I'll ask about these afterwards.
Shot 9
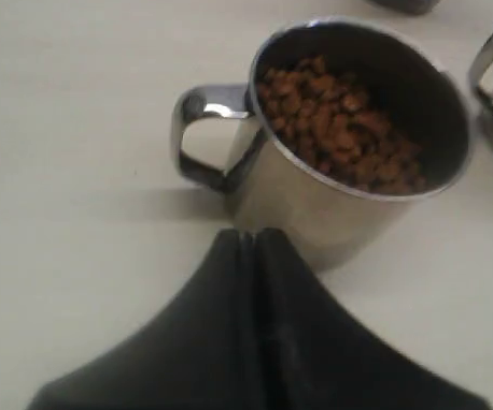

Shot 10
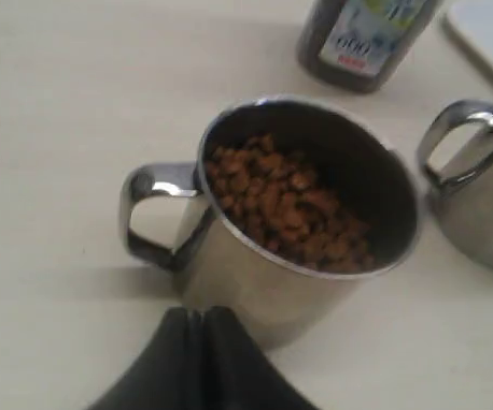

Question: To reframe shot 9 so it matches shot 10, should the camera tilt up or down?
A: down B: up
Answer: B: up

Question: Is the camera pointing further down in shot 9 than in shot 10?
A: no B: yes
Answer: B: yes

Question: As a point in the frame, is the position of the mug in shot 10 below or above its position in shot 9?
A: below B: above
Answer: A: below

